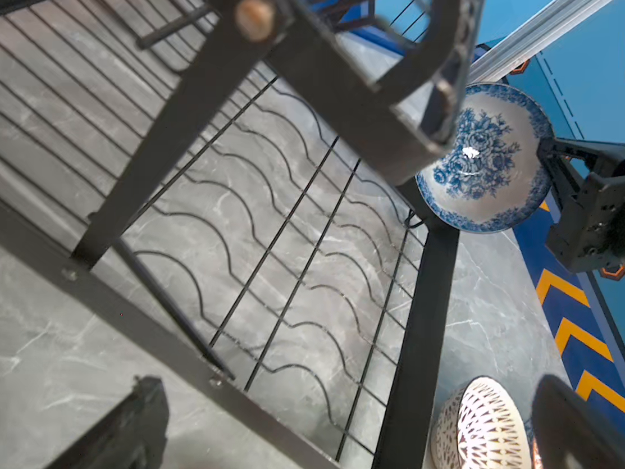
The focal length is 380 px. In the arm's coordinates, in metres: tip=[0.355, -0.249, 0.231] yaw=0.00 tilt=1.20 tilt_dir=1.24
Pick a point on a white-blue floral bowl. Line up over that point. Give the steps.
White-blue floral bowl: pixel (484, 185)
Going straight down, the gripper lands at: (123, 442)
Offset right in the picture ~ 0.210 m
Offset up in the picture ~ 0.184 m
Picture right, in the arm's axes = (cos(yaw), sin(yaw)) = (cos(0.00), sin(0.00)) = (1.000, 0.000)
Picture up, in the arm's axes = (-sin(yaw), cos(yaw)) = (0.000, 1.000)
Move = offset right * picture right + offset up * picture up = 0.210 * (1.000, 0.000) + 0.184 * (0.000, 1.000) = (0.210, 0.184) m
New position = tip + move = (0.355, -0.249) + (0.210, 0.184) = (0.565, -0.065) m
Length of the move = sqrt(0.210**2 + 0.184**2) = 0.279 m
Lined up to begin with (within 0.02 m)? 0.279 >= 0.02, so no
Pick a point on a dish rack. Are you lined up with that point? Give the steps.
Dish rack: pixel (114, 82)
Going straight down, the gripper lands at: (123, 442)
Offset right in the picture ~ -0.081 m
Offset up in the picture ~ 0.227 m
Picture right, in the arm's axes = (cos(yaw), sin(yaw)) = (cos(0.00), sin(0.00)) = (1.000, 0.000)
Picture up, in the arm's axes = (-sin(yaw), cos(yaw)) = (0.000, 1.000)
Move = offset right * picture right + offset up * picture up = -0.081 * (1.000, 0.000) + 0.227 * (0.000, 1.000) = (-0.081, 0.227) m
New position = tip + move = (0.355, -0.249) + (-0.081, 0.227) = (0.274, -0.022) m
Length of the move = sqrt((-0.081)**2 + 0.227**2) = 0.241 m
Lined up (within 0.02 m)? 0.241 >= 0.02, so no
